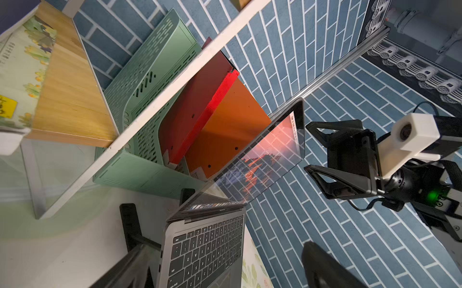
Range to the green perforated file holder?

Maybe 30.5 centimetres.

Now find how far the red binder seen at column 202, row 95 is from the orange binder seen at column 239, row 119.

It's about 17.0 centimetres.

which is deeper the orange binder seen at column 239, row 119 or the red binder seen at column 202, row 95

The orange binder is deeper.

